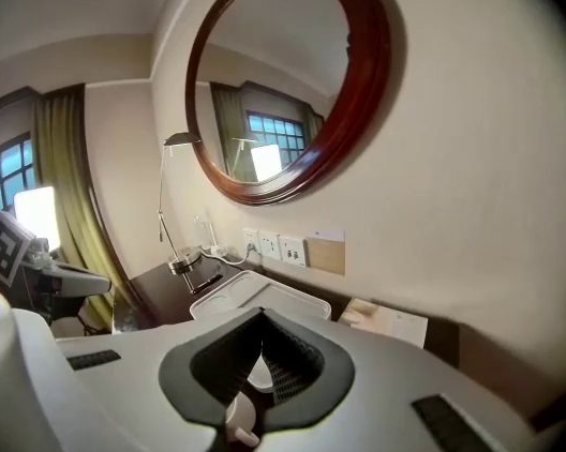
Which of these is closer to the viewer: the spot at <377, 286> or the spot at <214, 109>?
The spot at <377, 286>
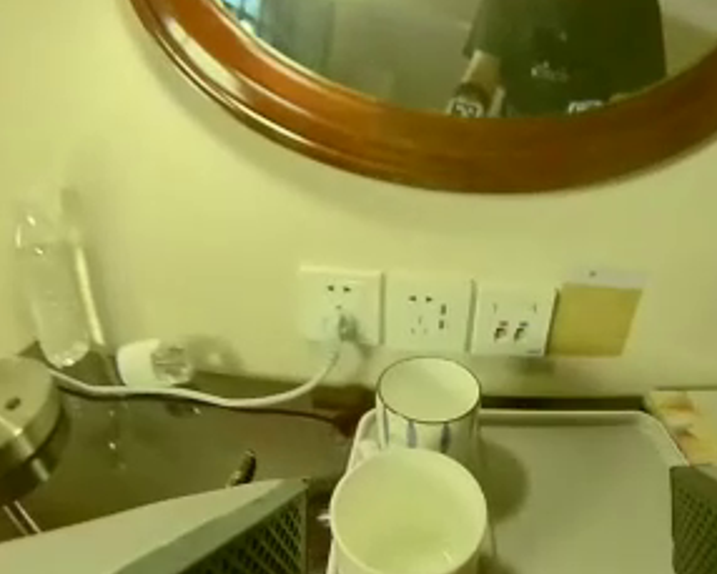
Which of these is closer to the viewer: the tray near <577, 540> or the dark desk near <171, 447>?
The tray
